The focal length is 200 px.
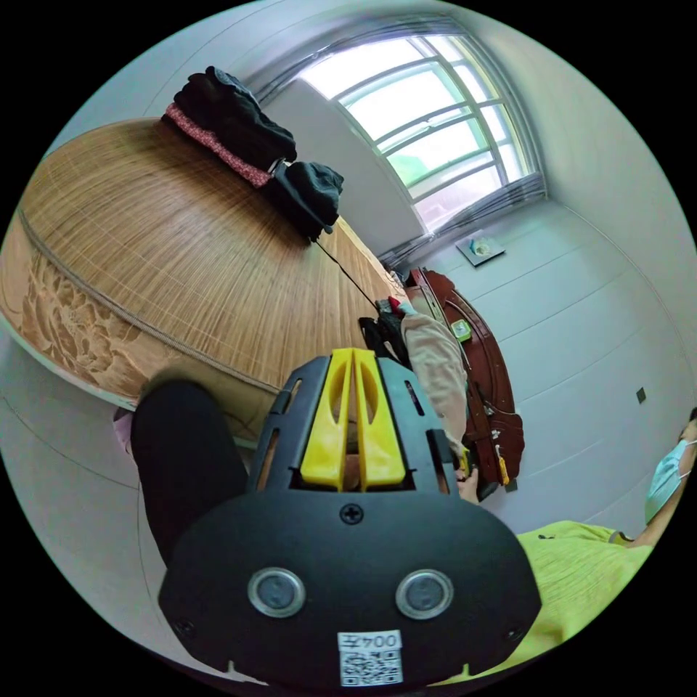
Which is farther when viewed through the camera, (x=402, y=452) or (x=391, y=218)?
(x=391, y=218)

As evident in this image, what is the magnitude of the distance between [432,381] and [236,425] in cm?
88.6

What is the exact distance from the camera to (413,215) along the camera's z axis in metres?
2.458

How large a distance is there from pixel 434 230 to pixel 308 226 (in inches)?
109.25

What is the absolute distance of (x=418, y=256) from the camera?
295.1 cm

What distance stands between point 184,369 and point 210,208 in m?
0.472

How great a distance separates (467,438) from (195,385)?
5.673ft

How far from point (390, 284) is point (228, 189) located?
6.193 feet

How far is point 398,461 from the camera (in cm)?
6.6

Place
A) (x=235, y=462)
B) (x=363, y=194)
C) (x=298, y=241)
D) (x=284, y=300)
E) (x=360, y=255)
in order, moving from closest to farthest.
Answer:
1. (x=235, y=462)
2. (x=284, y=300)
3. (x=298, y=241)
4. (x=360, y=255)
5. (x=363, y=194)

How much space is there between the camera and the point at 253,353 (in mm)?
394

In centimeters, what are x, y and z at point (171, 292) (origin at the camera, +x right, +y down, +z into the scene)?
(-32.0, -11.3, 27.4)

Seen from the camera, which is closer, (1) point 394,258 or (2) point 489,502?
(2) point 489,502

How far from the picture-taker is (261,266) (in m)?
0.519

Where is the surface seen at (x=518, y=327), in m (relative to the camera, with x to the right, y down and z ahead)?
(1.763, -0.292, 1.698)

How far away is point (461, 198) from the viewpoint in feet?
7.338

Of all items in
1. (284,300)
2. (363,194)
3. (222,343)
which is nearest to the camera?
(222,343)

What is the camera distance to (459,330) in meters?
1.966

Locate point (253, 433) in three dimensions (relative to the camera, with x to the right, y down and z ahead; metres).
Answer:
(-0.204, 0.164, 0.386)

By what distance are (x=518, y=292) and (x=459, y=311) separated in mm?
782

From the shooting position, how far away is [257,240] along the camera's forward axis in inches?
21.34

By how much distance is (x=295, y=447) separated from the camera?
6.9 centimetres

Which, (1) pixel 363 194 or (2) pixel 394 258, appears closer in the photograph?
(1) pixel 363 194
